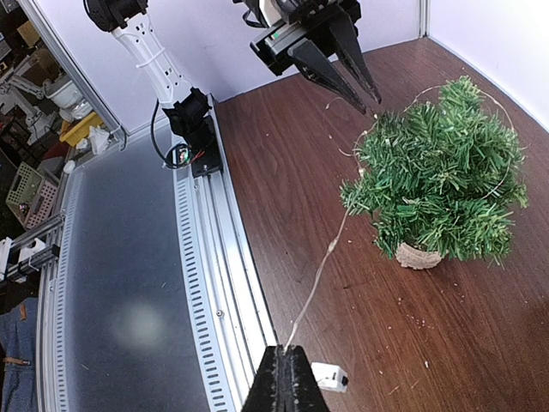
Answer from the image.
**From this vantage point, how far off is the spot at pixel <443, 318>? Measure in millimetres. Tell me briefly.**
Close to 347 millimeters.

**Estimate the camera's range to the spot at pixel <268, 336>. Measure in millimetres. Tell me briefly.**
About 396 millimeters from the camera.

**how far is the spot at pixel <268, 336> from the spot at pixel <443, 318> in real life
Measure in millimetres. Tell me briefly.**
Straight line: 255 millimeters.

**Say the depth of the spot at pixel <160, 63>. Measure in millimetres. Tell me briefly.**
Somewhere near 461 millimeters.

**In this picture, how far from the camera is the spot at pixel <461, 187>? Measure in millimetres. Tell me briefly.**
Roughly 218 millimeters from the viewpoint.

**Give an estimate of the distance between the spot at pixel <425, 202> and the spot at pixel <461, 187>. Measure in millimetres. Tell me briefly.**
roughly 36 millimeters

